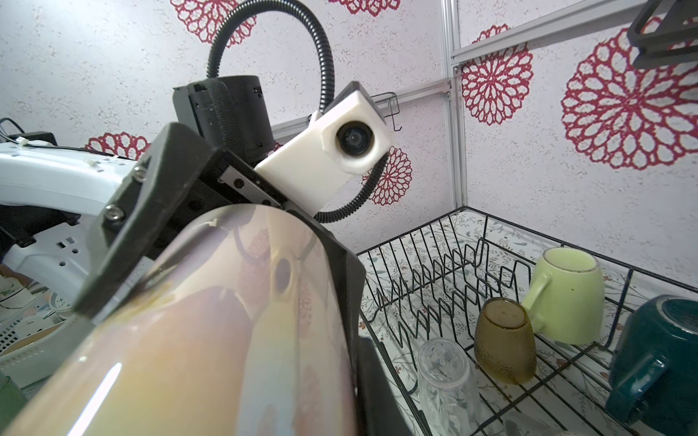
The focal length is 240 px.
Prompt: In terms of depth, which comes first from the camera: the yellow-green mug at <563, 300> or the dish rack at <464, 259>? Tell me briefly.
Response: Going with the yellow-green mug.

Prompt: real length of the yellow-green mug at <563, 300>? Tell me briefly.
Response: Approximately 122 mm.

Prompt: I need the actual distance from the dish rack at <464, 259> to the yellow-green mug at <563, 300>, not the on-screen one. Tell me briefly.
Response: It comes to 246 mm.

